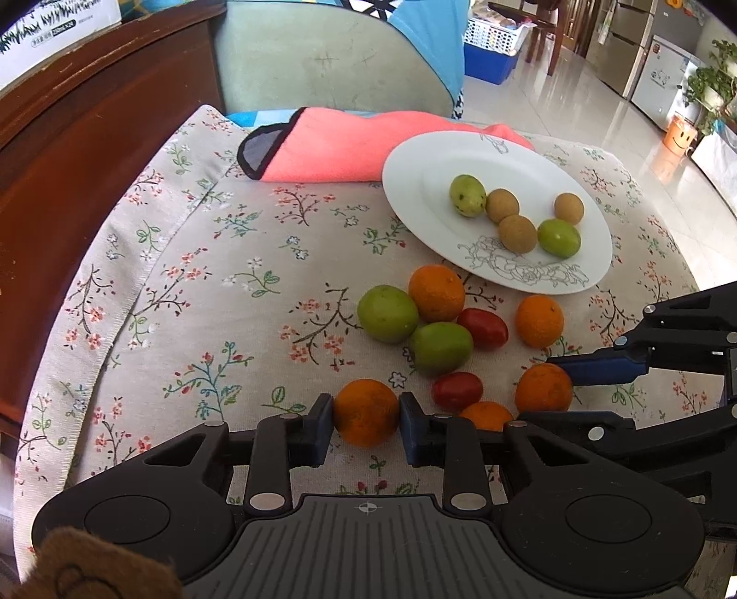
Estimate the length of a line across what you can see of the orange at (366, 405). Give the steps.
Physical size ≈ 2.9 cm
Opposite edges: (366, 379), (366, 447)
Size in pixels = 447 - 379 = 68 px
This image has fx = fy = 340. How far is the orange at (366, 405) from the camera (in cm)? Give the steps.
Distance = focal length × physical size / size in pixels = 340 × 2.9 / 68 = 14.5 cm
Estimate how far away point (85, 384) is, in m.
0.160
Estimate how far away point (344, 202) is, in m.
0.265
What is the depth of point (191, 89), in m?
0.291
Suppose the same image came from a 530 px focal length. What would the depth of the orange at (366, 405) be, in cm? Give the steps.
Distance = focal length × physical size / size in pixels = 530 × 2.9 / 68 = 22.6 cm
